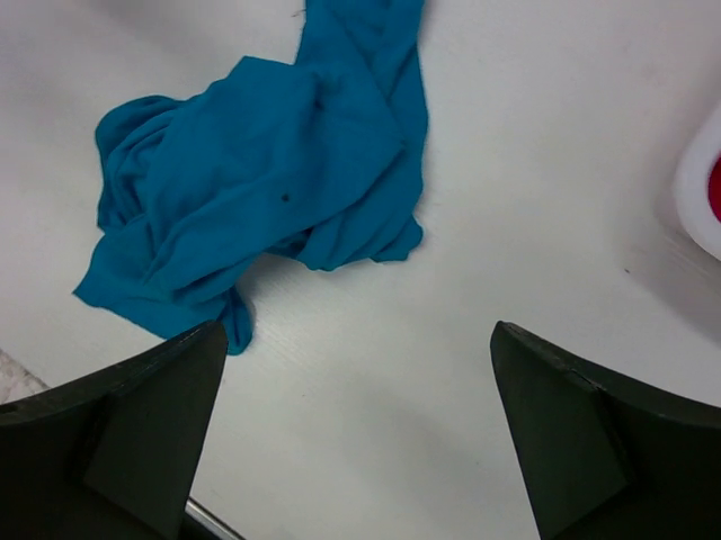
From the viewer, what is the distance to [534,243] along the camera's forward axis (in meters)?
0.32

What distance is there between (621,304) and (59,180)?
44.1 cm

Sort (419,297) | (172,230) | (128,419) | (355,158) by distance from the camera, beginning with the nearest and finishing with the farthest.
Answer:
(128,419)
(172,230)
(355,158)
(419,297)

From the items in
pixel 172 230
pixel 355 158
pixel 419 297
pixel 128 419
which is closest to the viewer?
pixel 128 419

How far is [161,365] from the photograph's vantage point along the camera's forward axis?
10.3 centimetres

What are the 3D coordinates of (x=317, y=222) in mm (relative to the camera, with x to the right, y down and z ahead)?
(-25, -30, 288)

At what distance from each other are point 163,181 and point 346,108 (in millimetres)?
125

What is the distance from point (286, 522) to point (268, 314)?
0.532 ft

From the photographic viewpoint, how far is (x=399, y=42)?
1.026 feet

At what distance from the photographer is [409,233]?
314mm

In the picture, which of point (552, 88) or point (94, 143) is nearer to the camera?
point (552, 88)

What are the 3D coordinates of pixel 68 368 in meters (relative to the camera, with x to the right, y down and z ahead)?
(-0.234, 0.081, 0.356)

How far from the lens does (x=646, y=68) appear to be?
1.015 feet

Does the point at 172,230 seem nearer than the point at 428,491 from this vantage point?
Yes

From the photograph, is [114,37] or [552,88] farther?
[114,37]

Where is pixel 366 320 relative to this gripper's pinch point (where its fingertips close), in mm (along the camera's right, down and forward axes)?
(8, 18, 182)

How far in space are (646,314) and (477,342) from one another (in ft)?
0.39

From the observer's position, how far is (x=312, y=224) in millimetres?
286

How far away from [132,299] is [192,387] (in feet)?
0.85

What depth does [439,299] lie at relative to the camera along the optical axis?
32.6 cm

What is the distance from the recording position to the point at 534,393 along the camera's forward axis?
11.1cm

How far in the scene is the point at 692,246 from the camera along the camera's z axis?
0.31 meters

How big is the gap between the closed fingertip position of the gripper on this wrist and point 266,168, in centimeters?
16.6

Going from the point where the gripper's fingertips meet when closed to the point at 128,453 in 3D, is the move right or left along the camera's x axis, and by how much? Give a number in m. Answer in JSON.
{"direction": "left", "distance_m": 0.046}

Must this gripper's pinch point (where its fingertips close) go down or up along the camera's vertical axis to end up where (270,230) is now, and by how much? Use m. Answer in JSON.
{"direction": "up", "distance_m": 0.044}

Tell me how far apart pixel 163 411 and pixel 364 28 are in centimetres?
29.6

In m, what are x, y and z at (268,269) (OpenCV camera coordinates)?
(-0.067, 0.001, 0.338)
